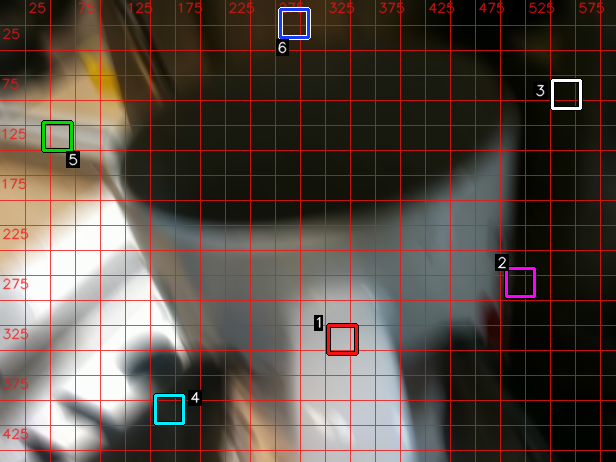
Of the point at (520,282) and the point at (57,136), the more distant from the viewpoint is the point at (57,136).
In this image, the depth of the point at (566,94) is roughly 15 cm.
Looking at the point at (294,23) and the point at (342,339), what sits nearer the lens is the point at (342,339).
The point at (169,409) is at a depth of 10 cm.
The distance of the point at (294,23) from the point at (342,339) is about 11 cm.
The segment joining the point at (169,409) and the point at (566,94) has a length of 11 cm.
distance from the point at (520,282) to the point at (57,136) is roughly 38 cm
